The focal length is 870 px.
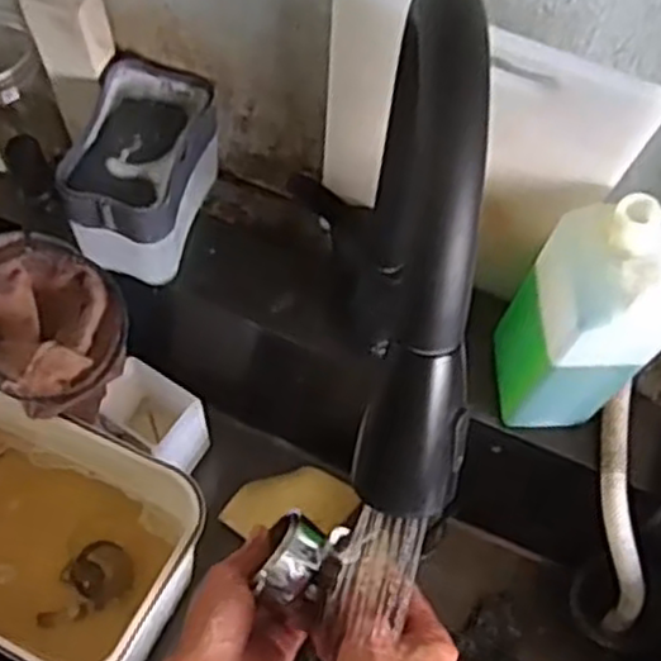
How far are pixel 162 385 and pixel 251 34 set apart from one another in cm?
38.7

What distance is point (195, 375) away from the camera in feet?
3.141

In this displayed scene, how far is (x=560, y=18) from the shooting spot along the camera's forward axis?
0.566 meters

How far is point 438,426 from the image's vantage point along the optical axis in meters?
0.408

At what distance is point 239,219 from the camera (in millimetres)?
813

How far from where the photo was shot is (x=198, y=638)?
0.537 meters

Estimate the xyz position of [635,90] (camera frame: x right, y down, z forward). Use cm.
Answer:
(15.8, -12.2, 51.3)

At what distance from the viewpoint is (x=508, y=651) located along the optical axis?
83.8 cm

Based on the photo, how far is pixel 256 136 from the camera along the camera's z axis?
2.526ft

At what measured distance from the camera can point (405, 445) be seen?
0.415 meters

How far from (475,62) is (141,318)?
62.1 cm

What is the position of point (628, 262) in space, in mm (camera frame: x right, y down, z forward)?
(179, -36, 573)

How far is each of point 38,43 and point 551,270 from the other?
1.426 ft

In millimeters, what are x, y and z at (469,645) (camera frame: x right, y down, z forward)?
(137, 316, 853)

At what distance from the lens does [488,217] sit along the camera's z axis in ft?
2.144

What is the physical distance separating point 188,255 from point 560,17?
37.2 cm
